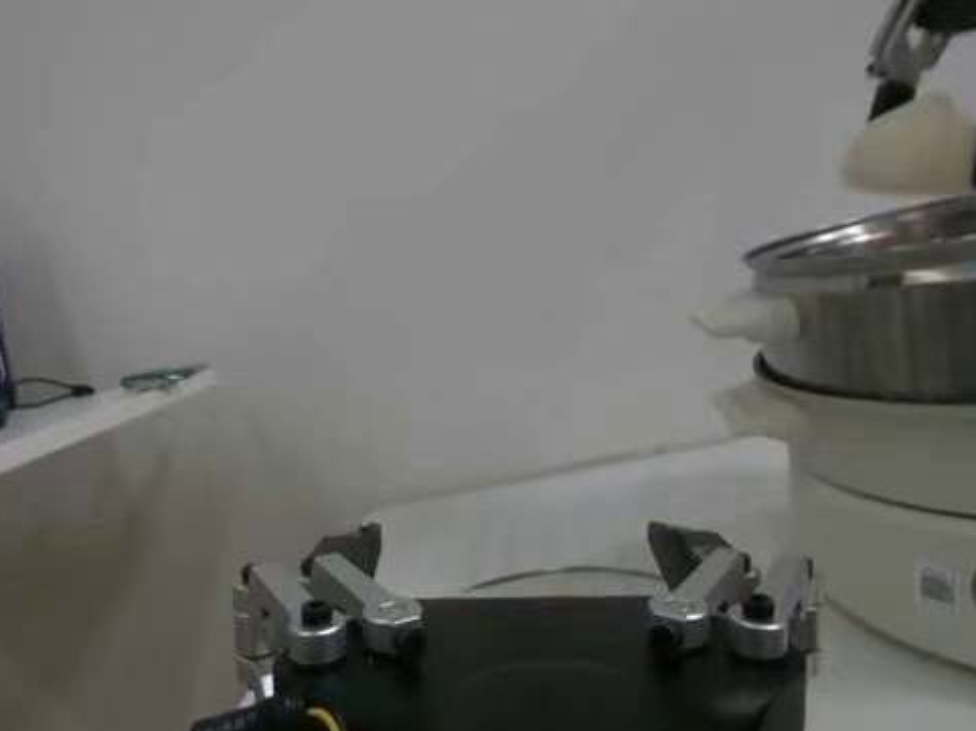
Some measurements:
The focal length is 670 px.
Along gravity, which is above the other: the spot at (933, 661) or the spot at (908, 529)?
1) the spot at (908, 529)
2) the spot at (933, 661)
1)
